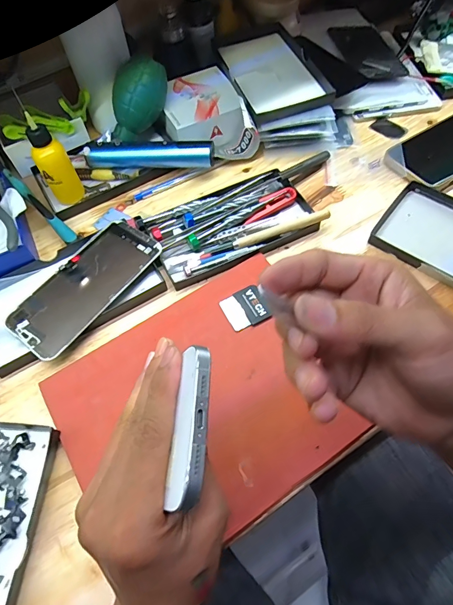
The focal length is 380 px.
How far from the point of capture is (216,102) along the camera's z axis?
0.486 meters

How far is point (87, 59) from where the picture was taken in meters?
0.453

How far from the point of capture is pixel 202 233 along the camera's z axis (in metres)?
0.419

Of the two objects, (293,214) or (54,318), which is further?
(293,214)

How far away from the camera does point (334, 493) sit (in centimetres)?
43.3

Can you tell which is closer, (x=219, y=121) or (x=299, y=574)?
(x=219, y=121)

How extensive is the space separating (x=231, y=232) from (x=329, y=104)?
21.4 cm

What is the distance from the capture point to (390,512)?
0.384m

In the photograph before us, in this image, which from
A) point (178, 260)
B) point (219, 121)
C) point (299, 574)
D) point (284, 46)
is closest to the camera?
point (178, 260)

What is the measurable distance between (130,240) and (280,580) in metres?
0.865

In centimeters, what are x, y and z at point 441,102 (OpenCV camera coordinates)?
(29.2, -27.1, 52.1)

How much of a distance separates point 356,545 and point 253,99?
535 millimetres

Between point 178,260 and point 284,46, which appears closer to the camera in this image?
point 178,260

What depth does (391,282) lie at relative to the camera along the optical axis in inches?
7.94

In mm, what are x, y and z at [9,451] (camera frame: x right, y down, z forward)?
(-178, 121, 313)

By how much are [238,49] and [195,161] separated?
22.9 centimetres

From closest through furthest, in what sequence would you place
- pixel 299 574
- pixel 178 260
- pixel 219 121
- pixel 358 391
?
pixel 358 391 < pixel 178 260 < pixel 219 121 < pixel 299 574

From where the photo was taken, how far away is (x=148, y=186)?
0.473 m

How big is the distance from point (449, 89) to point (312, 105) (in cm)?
22.3

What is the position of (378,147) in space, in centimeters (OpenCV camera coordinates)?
(19.4, -19.7, 48.8)

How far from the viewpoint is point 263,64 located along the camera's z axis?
1.712 feet

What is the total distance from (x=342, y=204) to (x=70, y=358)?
335 mm

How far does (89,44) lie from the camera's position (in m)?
0.439
